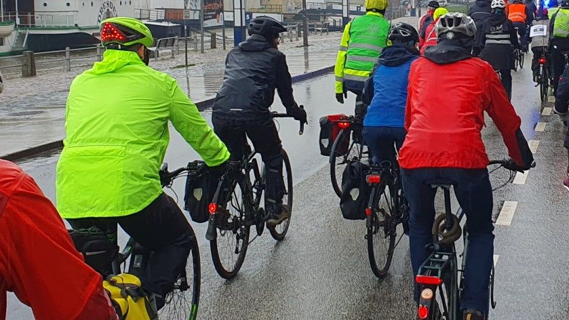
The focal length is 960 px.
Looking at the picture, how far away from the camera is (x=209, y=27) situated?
75191 mm

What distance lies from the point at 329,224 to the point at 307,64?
19.9 meters

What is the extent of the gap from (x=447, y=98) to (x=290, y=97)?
8.48ft

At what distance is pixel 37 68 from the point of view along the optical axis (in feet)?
124

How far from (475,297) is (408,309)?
4.35 feet

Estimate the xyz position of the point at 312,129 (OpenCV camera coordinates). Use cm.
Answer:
(44, -46, 1443)

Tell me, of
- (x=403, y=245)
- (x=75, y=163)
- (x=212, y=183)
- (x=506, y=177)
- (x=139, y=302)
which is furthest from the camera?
(x=506, y=177)

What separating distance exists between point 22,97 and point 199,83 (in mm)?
3976

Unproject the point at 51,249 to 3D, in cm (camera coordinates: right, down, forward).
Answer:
(-52, 20, 223)

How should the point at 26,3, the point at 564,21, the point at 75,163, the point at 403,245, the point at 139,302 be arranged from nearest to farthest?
the point at 139,302 → the point at 75,163 → the point at 403,245 → the point at 564,21 → the point at 26,3

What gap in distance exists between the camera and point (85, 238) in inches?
177

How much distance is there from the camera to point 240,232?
6.89 metres

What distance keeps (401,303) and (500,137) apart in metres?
7.44

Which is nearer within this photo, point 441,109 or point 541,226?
point 441,109

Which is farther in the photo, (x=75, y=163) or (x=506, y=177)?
(x=506, y=177)

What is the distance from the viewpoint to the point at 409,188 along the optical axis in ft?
16.0

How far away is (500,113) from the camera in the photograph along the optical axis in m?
4.95

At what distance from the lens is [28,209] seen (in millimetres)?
2181

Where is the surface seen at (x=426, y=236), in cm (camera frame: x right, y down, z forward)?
(72, 39, 485)

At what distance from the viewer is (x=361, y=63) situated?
921 cm

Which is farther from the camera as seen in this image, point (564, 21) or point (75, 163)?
point (564, 21)

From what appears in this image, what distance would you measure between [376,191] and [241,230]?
3.48 ft

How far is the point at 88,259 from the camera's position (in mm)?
4439
